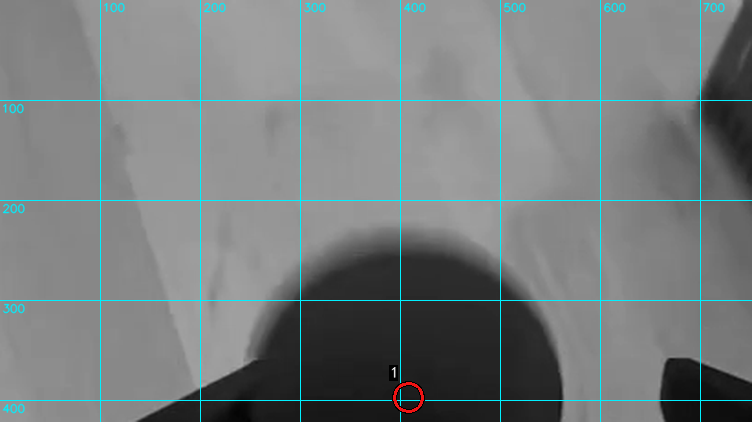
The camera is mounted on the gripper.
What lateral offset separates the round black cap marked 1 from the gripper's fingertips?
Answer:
About 11mm to the left.
